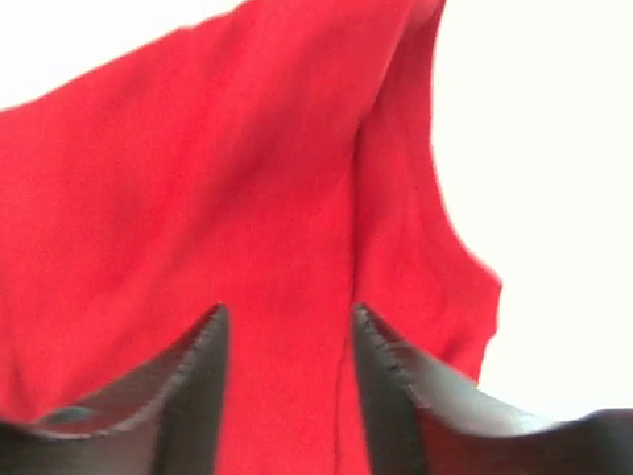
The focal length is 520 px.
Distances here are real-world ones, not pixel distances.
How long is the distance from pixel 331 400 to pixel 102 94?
186mm

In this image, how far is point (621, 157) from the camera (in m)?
0.21

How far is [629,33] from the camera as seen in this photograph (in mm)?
195

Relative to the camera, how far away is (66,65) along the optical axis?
0.20 m

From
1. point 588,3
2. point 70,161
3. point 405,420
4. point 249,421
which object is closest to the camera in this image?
point 405,420

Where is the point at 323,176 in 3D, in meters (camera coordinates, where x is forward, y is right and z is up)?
(0.221, 0.003, 0.026)

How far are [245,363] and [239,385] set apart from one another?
0.053 ft

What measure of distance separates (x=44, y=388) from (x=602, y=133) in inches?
11.95

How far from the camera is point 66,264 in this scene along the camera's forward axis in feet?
0.80

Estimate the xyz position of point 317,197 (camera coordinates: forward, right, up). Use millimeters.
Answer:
(226, 0, 17)

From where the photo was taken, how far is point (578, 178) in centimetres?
21.9

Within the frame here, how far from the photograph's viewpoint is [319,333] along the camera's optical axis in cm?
25.7

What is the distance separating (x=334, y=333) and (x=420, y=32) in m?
0.14

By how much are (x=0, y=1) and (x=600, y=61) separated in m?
0.23

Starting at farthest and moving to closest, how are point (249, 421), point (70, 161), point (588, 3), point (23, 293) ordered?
point (249, 421), point (23, 293), point (70, 161), point (588, 3)

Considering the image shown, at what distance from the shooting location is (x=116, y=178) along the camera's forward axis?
0.22 m

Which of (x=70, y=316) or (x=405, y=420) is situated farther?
(x=70, y=316)

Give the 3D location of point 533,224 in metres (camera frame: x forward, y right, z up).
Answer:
(0.229, 0.094, 0.005)

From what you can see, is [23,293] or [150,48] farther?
[23,293]

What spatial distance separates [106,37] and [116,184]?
0.198 feet

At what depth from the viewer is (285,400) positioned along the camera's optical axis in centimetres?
27.7

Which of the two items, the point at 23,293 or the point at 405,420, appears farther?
the point at 23,293

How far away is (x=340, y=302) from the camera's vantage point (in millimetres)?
248
